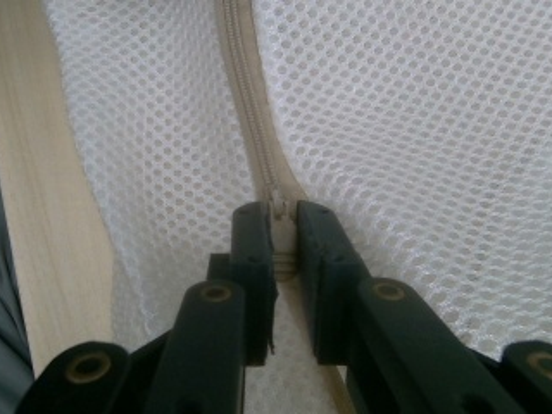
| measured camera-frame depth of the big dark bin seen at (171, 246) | no big dark bin visible |
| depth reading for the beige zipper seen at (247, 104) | 12cm |
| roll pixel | no roll in this image |
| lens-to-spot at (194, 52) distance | 14cm |
